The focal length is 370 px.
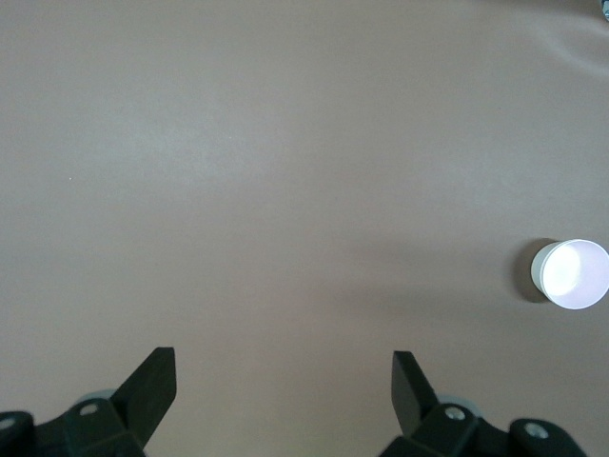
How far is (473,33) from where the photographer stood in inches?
24.47

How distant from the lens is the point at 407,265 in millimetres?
658

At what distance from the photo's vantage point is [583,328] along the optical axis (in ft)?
2.212

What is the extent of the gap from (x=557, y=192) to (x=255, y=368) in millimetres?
627

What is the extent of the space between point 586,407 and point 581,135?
1.651ft

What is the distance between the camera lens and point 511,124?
0.638m

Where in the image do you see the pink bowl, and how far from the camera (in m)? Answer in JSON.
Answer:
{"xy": [571, 274], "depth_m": 0.639}

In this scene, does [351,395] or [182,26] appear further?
[351,395]

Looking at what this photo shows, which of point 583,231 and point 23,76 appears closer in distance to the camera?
point 23,76

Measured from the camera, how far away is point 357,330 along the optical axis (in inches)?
26.27

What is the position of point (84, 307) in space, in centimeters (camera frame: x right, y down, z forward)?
(-39.9, 13.3, 65.5)

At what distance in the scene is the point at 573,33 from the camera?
0.625m

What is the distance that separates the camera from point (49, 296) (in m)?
0.652

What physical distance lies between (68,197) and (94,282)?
155mm

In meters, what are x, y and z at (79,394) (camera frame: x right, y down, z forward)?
(-0.418, 0.297, 0.670)

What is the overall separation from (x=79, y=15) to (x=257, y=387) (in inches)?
27.92

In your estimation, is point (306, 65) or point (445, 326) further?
point (445, 326)

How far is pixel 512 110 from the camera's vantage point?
2.086ft
